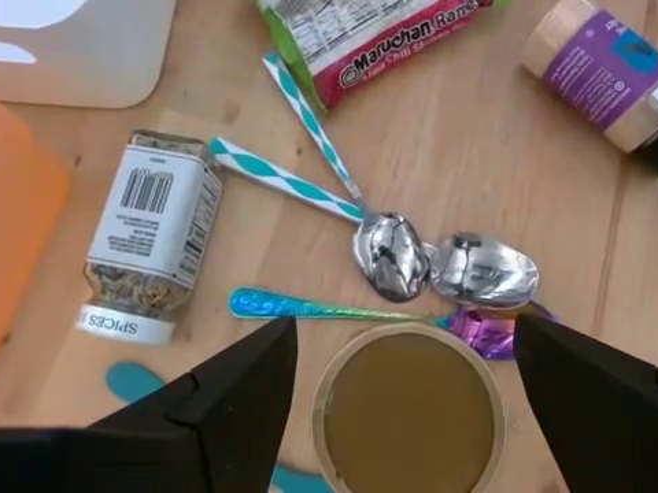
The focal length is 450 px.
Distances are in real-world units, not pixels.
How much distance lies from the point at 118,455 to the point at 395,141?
0.246 m

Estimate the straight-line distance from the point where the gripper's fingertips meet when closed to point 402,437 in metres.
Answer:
0.038

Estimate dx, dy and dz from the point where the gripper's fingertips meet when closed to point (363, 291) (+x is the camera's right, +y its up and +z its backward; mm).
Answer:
(2, -5, -138)

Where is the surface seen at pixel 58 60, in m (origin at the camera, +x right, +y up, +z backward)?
(-0.136, 0.093, -0.233)

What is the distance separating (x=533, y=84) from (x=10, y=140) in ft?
0.959

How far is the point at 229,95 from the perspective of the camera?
11.23 inches

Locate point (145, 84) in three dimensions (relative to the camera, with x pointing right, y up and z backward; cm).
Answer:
(-11.3, 10.1, -28.3)

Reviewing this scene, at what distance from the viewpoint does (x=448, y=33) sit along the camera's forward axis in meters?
0.283

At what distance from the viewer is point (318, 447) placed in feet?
0.414

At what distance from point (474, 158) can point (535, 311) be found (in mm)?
97

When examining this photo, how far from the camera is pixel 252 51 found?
292 millimetres

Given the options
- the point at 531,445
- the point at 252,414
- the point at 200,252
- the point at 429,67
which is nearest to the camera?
the point at 252,414

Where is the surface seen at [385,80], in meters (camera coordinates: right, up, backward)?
(0.036, 0.105, -0.278)

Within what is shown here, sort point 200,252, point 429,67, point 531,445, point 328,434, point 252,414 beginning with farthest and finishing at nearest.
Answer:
point 429,67 > point 200,252 > point 531,445 > point 328,434 > point 252,414

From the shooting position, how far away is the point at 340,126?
0.897 feet

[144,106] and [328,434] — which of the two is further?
[144,106]

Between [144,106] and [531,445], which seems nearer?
[531,445]

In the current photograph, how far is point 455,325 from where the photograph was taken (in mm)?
232

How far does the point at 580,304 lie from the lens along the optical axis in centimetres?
23.3

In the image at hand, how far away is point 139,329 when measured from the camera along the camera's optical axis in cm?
21.4

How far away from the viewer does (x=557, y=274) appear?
0.239m

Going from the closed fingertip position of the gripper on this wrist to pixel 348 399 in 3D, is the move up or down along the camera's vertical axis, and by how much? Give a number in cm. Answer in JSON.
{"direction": "down", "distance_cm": 2.5}

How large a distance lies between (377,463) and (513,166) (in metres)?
0.197

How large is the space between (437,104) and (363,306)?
0.133 metres

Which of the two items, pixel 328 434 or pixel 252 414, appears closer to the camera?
pixel 252 414

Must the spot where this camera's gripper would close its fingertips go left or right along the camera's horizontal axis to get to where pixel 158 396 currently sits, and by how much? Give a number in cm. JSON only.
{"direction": "left", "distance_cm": 4.4}

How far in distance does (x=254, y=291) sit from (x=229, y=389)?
0.183 metres
